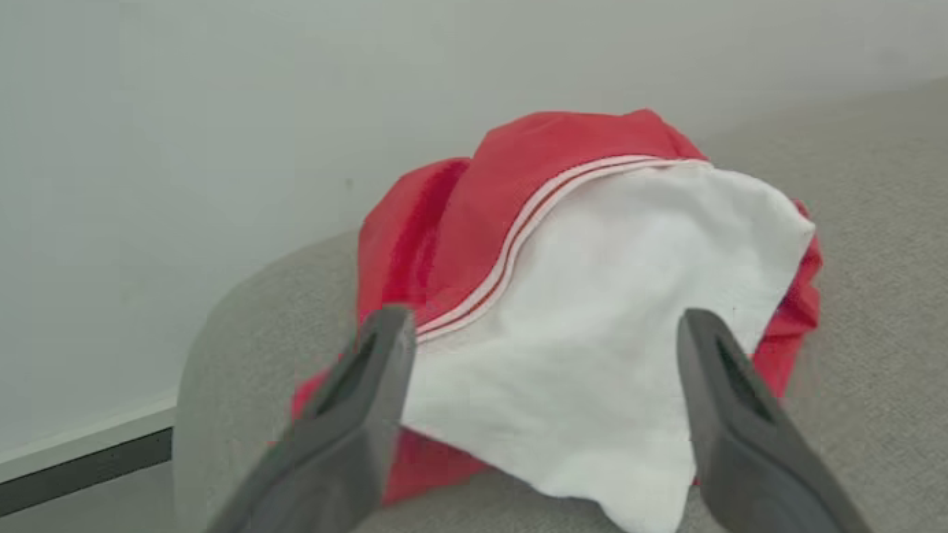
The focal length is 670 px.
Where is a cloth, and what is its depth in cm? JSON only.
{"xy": [548, 244], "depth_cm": 21.3}
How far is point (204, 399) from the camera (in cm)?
31.5
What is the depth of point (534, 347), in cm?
19.8
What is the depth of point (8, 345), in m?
0.558
